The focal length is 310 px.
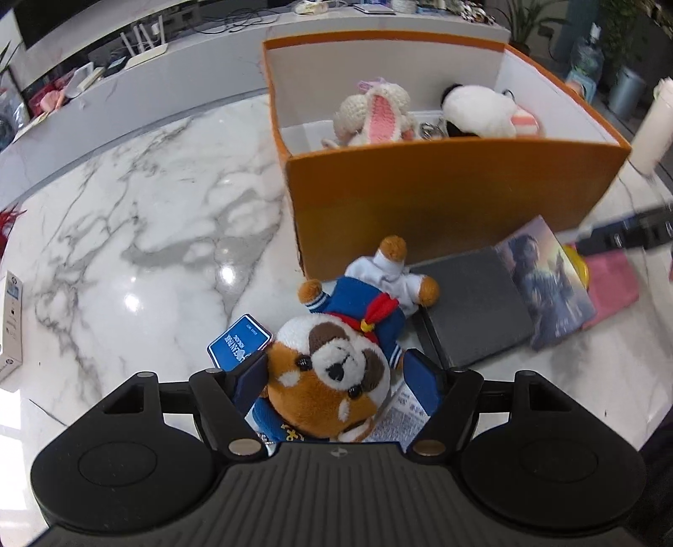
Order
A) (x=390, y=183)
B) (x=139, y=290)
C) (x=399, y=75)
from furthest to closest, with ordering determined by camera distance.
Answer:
(x=399, y=75)
(x=139, y=290)
(x=390, y=183)

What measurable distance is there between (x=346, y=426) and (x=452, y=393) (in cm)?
7.3

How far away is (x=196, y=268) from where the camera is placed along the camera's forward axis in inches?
9.15

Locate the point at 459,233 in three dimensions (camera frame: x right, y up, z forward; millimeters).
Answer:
(88, 32, 207)

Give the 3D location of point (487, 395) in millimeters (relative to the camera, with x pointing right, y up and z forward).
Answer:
(48, -36, 85)

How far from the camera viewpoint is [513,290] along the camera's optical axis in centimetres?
18.2

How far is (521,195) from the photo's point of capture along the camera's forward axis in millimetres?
183

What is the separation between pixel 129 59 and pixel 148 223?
4.290ft

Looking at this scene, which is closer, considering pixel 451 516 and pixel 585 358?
pixel 451 516

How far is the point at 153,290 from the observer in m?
0.225

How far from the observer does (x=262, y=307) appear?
0.704 ft

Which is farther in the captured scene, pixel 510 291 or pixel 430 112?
pixel 430 112

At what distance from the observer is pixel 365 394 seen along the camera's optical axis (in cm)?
13.8

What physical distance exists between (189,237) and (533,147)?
0.873 ft

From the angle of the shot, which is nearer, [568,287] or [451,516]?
[451,516]

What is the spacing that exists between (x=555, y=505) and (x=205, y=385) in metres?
0.095

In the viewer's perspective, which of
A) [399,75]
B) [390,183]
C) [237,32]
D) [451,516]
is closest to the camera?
[451,516]

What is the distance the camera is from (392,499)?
0.045 meters

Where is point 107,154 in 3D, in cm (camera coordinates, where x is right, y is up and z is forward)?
(-32.7, 18.1, 33.9)

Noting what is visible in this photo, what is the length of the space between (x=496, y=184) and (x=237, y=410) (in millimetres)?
181

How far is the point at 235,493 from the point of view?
0.045 m

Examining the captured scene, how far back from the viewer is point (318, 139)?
0.995 ft

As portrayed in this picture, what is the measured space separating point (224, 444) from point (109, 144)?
152.3cm
